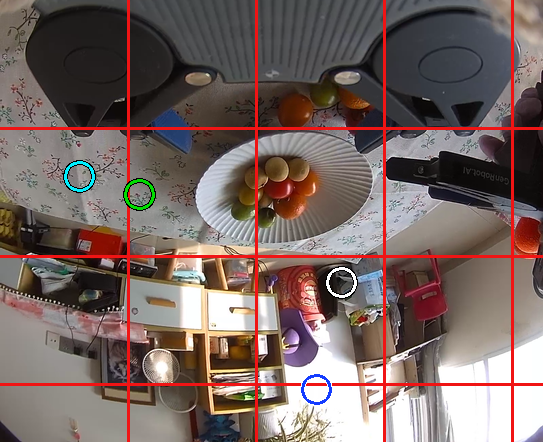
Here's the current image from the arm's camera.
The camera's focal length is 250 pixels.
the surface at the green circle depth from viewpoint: 24.3 centimeters
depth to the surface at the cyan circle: 20.2 centimeters
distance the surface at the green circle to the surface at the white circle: 117.8 centimeters
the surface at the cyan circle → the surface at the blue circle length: 130.4 centimeters
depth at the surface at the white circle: 123.8 centimeters
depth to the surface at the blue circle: 102.0 centimeters
